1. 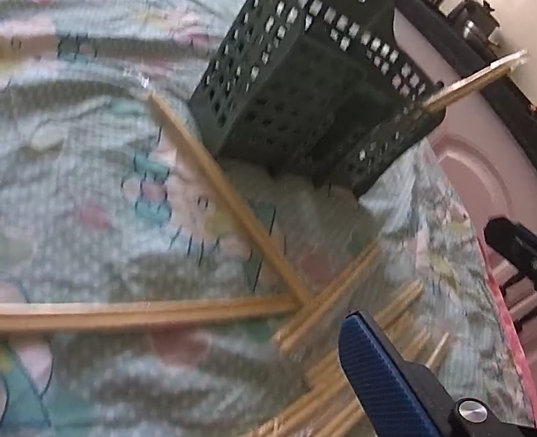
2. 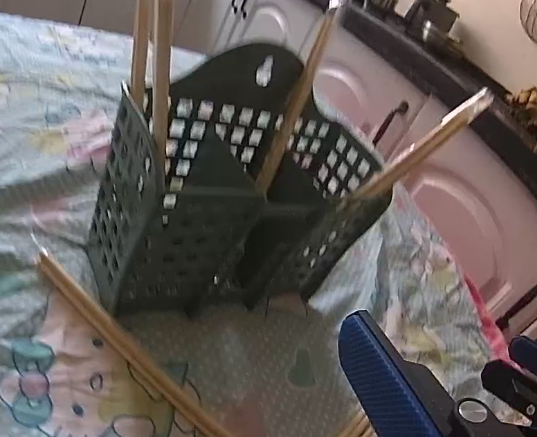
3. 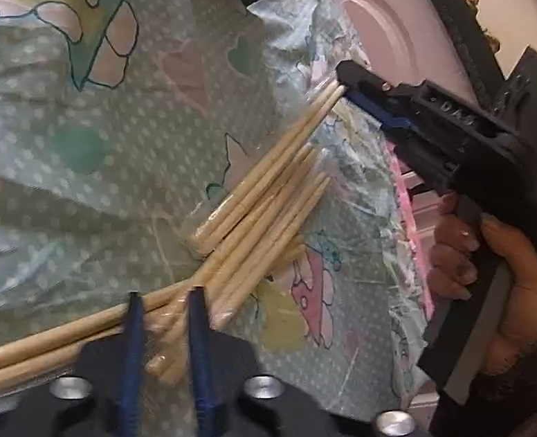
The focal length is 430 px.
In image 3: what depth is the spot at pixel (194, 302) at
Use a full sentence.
The range from the camera to the spot at pixel (194, 302) is 0.119 m.
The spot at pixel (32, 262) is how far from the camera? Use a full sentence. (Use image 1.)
Relative to the camera, the spot at pixel (32, 262) sits at a depth of 0.163 m.
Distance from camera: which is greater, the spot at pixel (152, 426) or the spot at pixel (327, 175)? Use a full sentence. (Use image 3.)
When the spot at pixel (152, 426) and the spot at pixel (327, 175) are compared by camera distance, the farther is the spot at pixel (327, 175).
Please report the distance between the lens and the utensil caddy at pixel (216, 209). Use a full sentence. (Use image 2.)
The camera's distance to the utensil caddy at pixel (216, 209) comes out to 0.211 m.
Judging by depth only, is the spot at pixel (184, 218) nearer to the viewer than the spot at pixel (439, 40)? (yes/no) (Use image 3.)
Yes.
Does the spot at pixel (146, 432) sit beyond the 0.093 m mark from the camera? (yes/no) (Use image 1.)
Yes.
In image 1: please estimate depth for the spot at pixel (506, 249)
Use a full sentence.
Looking through the camera, the spot at pixel (506, 249) is about 0.213 m away.
